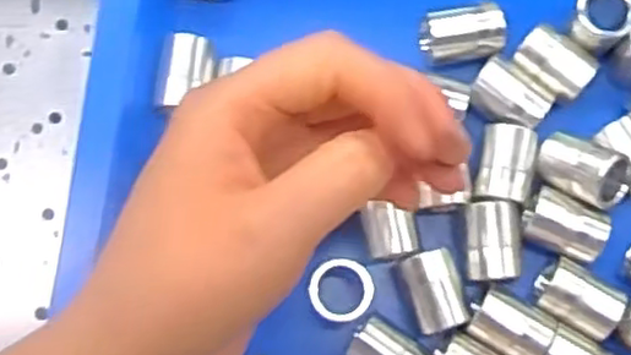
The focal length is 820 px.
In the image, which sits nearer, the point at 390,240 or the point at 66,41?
the point at 390,240

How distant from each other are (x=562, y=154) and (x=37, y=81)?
0.213m

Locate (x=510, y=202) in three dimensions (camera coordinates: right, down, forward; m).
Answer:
(0.076, 0.010, 0.318)

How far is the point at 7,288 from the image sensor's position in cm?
33.0

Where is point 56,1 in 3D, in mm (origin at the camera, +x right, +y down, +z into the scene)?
(-107, -72, 346)

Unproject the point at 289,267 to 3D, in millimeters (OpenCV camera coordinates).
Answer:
(-6, 23, 206)

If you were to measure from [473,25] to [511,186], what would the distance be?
65mm

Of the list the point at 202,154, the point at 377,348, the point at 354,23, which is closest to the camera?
the point at 202,154

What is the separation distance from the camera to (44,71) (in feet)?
1.121

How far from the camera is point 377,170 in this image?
20.5 cm

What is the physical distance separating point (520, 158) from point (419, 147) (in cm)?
11.7

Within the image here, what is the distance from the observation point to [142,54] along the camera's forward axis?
0.319 m

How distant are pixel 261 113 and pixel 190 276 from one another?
0.048 metres

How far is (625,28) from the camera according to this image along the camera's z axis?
322mm

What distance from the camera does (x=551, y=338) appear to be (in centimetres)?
30.6

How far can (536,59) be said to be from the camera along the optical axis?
1.069 ft

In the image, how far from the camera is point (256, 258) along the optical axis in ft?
0.658

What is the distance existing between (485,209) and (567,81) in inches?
2.43

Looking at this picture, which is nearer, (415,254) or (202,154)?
(202,154)

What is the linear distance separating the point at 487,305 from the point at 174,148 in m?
0.148

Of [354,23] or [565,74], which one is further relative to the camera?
[354,23]

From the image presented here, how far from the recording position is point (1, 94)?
13.37 inches

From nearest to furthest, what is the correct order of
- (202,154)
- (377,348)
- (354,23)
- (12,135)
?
(202,154) → (377,348) → (12,135) → (354,23)
